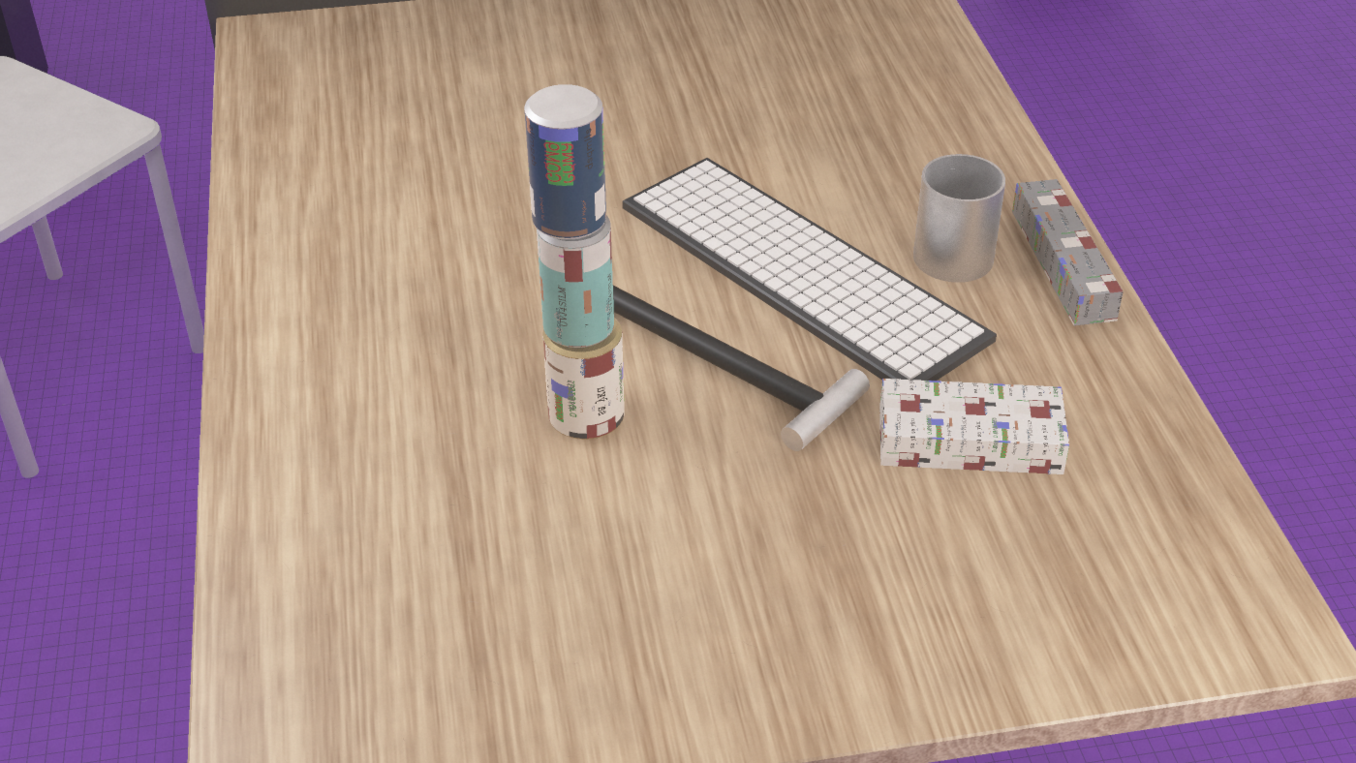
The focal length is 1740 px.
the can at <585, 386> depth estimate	1.62m
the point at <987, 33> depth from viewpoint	3.91m
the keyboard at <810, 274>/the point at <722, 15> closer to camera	The keyboard at <810, 274>
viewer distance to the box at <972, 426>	1.62m
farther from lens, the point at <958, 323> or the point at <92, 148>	The point at <92, 148>
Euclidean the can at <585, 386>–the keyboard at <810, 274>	0.33m
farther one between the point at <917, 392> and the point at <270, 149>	The point at <270, 149>
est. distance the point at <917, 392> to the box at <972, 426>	0.07m
